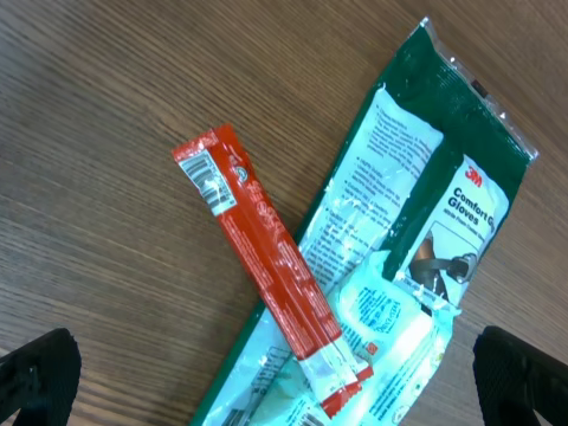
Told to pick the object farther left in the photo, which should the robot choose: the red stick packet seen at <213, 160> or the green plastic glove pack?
The red stick packet.
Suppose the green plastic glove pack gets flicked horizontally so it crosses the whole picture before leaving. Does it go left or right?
Left.
